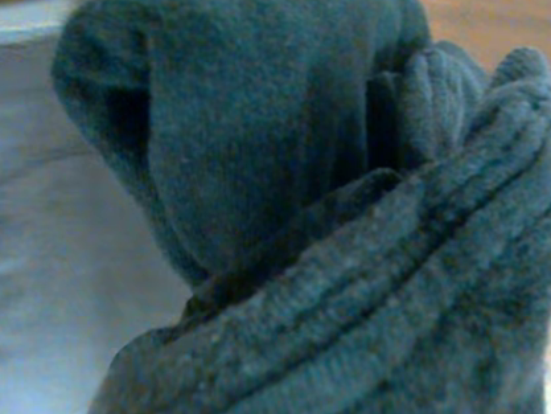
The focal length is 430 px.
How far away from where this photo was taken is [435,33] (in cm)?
32.8

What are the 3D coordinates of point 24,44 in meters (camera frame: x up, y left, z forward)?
(0.110, 0.169, 0.310)

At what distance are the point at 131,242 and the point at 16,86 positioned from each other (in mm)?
136

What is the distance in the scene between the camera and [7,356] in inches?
10.57

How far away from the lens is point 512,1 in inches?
12.78

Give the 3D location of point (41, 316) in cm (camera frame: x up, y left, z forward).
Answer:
(-6.5, 13.8, 26.8)

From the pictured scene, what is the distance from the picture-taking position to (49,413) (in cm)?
26.2

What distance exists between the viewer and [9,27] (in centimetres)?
31.8

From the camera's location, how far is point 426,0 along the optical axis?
33.2 centimetres

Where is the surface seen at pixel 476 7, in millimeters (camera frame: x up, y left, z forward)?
(159, -159, 327)

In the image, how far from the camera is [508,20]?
0.32m

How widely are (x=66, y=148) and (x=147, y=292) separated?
0.351 feet

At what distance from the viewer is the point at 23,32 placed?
12.38 inches

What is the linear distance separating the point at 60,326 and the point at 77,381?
3.4cm

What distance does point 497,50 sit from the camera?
322 mm
